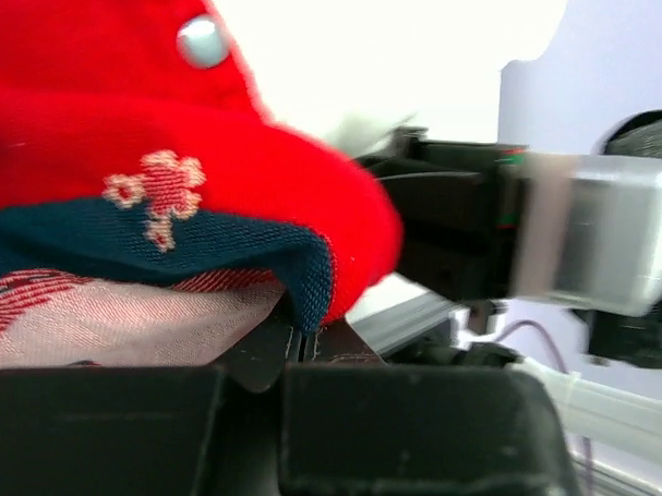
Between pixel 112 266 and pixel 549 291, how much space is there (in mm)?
130

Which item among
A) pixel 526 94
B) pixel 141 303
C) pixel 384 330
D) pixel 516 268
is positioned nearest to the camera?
pixel 141 303

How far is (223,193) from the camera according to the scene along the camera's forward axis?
123 millimetres

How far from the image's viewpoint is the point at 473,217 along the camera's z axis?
0.16 meters

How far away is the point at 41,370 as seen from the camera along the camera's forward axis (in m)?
0.04

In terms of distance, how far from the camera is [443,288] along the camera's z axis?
0.17 metres

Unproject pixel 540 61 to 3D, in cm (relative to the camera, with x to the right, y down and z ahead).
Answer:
(34.2, -30.5, 69.4)

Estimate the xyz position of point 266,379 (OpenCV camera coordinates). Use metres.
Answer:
(-0.011, 0.022, 0.070)

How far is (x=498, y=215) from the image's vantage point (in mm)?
155

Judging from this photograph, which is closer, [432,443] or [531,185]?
[432,443]

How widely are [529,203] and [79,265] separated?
0.14m

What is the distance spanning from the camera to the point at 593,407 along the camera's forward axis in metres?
0.42

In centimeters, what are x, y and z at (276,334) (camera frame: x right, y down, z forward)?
(-1.3, 2.0, 9.8)

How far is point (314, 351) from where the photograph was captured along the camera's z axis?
88 mm

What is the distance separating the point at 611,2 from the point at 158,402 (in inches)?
32.00

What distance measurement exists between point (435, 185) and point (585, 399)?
387 mm

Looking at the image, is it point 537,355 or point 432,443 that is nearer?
point 432,443

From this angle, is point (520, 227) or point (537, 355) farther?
point (537, 355)

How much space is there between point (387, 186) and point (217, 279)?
9.4 centimetres

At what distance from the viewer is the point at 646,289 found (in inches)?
4.41

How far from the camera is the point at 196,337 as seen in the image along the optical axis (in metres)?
0.12

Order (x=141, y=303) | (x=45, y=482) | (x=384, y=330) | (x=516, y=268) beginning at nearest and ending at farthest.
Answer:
(x=45, y=482) < (x=141, y=303) < (x=516, y=268) < (x=384, y=330)

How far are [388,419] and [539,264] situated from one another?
121 millimetres
